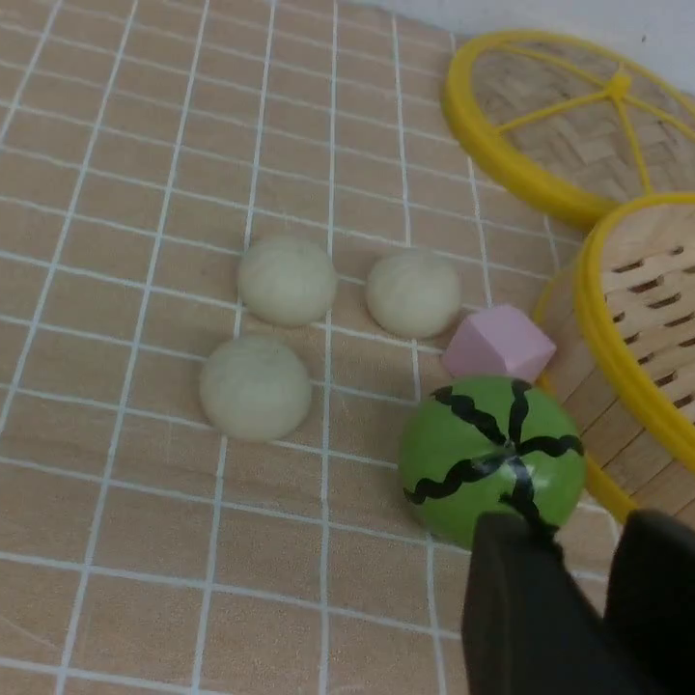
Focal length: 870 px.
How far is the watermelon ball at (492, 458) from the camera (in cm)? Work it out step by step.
True size ≈ 7.2 cm
Edges: (400, 474), (582, 444)
Size in pixels = sqrt((582 - 400)^2 + (474 - 444)^2) = 184 px
Distance = focal length * true size / size in pixels = 870 * 7.2 / 184 = 34.0 cm
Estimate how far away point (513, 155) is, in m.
0.567
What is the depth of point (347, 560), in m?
0.368
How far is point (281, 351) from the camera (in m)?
0.388
